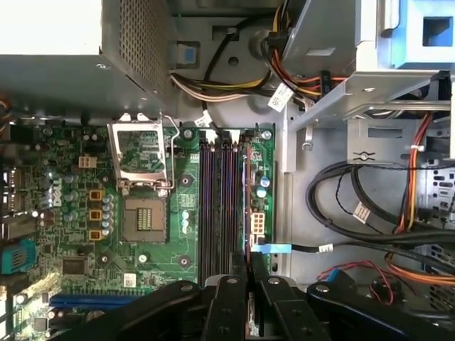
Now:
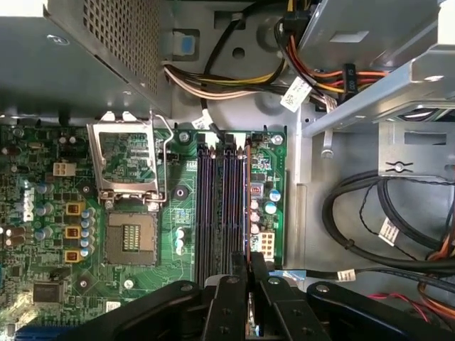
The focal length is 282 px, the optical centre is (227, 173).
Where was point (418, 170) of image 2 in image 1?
[379, 158]
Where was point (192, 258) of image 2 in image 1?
[196, 236]
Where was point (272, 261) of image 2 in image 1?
[263, 237]
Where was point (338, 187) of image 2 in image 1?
[319, 175]
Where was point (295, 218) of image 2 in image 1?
[283, 202]
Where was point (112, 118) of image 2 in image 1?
[128, 119]
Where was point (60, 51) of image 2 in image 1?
[100, 73]
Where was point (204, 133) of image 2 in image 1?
[205, 130]
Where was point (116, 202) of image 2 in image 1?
[131, 189]
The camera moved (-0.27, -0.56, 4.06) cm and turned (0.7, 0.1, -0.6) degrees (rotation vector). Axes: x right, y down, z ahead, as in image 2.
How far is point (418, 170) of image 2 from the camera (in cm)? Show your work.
Same point in image 1: (379, 158)
Lens distortion: small
Without the rotation = (379, 158) rotated by (-0.7, -0.1, 0.6) degrees = (378, 163)
Disparity in x = 378 − 418 = -40 px
Pixels from centre = 378 − 227 = 151 px
Depth = (focal length × move right − pixels from centre × move ahead) ÷ disparity = (282 × (-0.27) − 151 × 4.06) ÷ (-40) = (-76.14 − 613.06) ÷ (-40) = -689.2 ÷ (-40) = 17.2 cm
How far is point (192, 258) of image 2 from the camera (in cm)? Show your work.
Same point in image 1: (196, 236)
Lens distortion: small
Without the rotation = (196, 236) rotated by (-0.7, -0.1, 0.6) degrees = (195, 239)
Disparity in y = 239 − 258 = -19 px
Pixels from centre = 239 − 173 = 66 px
Depth = (focal length × move down − pixels from centre × move ahead) ÷ disparity = (282 × (-0.56) − 66 × 4.06) ÷ (-19) = (-157.92 − 267.96) ÷ (-19) = -425.88 ÷ (-19) = 22.4 cm
